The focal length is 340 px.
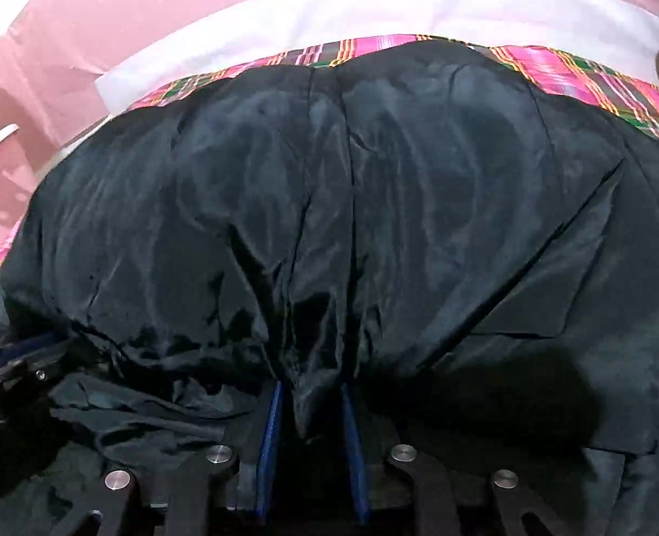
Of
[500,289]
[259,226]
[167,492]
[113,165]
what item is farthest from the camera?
[113,165]

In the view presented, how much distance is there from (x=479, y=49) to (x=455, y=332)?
0.610 meters

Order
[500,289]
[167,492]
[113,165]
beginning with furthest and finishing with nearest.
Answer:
[113,165] → [500,289] → [167,492]

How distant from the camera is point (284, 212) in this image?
0.365 ft

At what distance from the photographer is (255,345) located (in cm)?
11.0

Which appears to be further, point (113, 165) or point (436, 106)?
point (113, 165)

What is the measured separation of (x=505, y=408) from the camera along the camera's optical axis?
87mm

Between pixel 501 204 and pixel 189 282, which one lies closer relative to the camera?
pixel 501 204

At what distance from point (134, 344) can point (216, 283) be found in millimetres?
51

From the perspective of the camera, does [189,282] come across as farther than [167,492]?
Yes

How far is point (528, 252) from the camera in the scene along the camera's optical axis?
3.38 inches

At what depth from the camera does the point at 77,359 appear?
12.9cm

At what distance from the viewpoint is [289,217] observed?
0.110 meters

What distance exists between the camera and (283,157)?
0.115 m

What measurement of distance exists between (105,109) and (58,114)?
0.260 m

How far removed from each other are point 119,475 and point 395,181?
0.372 feet

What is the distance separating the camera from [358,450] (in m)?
0.072

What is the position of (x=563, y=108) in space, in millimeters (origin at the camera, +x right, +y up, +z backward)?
(87, 62, -92)

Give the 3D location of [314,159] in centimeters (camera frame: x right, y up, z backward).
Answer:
(-0.5, 3.8, -11.2)

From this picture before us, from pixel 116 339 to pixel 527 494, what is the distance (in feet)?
0.524

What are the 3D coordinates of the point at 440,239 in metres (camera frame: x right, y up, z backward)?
(0.034, 0.009, -0.098)

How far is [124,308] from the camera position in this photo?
0.410 ft

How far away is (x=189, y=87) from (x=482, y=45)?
23.09 inches
